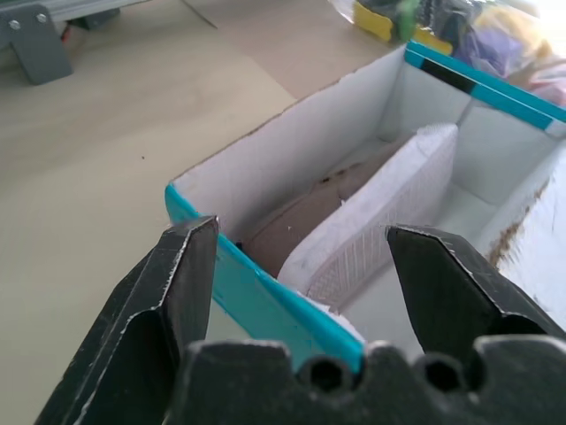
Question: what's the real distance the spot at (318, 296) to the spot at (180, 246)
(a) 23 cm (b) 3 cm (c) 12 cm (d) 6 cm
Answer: (c)

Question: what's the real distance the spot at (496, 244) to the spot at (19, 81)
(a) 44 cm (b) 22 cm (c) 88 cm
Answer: (a)

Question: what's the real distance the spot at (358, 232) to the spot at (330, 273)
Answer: 3 cm.

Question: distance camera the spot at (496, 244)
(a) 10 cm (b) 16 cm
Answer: (b)

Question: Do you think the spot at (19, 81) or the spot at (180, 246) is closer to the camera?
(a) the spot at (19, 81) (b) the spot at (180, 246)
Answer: (b)

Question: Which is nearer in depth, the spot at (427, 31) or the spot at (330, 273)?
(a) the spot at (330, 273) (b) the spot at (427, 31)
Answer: (a)

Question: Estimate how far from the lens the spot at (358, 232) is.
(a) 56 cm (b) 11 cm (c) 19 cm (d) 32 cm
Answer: (c)

